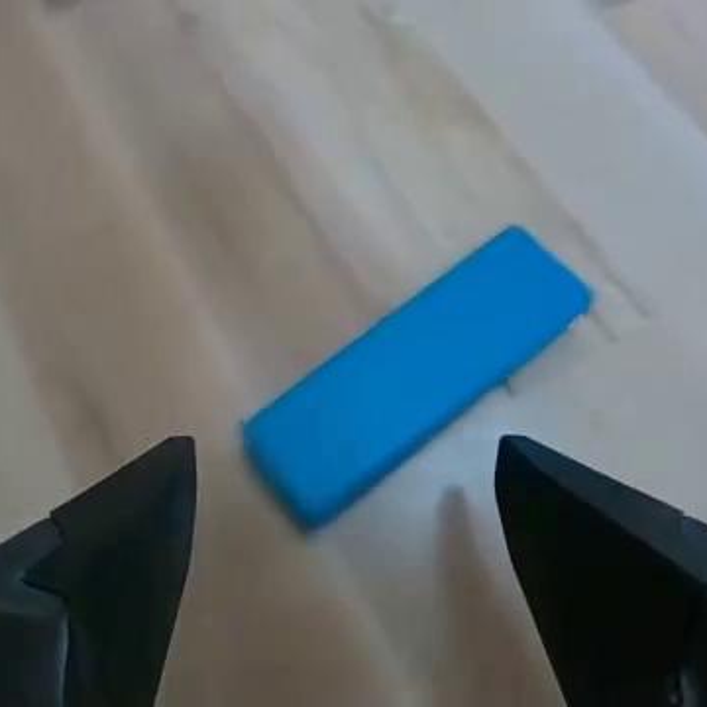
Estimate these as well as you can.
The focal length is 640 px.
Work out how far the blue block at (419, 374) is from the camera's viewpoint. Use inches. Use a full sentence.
In this image, the depth of the blue block at (419, 374) is roughly 5 inches.

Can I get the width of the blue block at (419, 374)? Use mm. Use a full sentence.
The span of the blue block at (419, 374) from edge to edge is 25 millimetres.

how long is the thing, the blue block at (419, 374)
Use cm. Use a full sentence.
The overall length of the blue block at (419, 374) works out to 8 centimetres.

